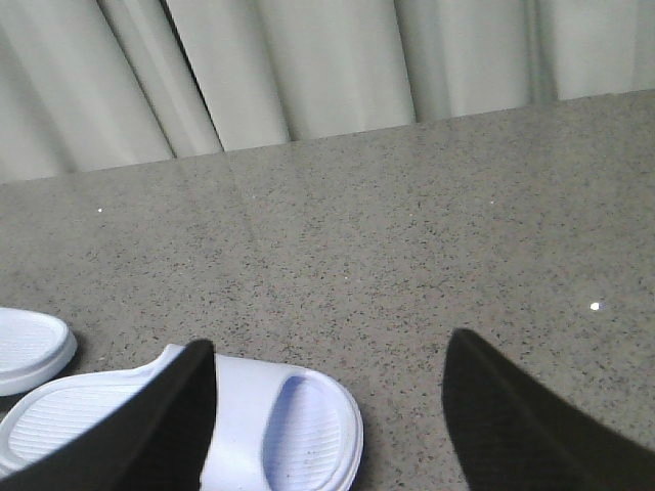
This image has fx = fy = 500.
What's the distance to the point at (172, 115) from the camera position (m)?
The depth of the point at (172, 115) is 0.678 m.
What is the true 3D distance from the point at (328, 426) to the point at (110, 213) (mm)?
The point at (328, 426) and the point at (110, 213) are 441 mm apart.
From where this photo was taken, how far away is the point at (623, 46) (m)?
Relative to the camera, the point at (623, 46) sits at a depth of 0.547 m.
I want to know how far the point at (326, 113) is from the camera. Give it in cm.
The point at (326, 113) lies at roughly 65.8 cm from the camera.
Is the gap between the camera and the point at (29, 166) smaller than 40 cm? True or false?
False.
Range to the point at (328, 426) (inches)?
The point at (328, 426) appears at a camera distance of 11.2 in.
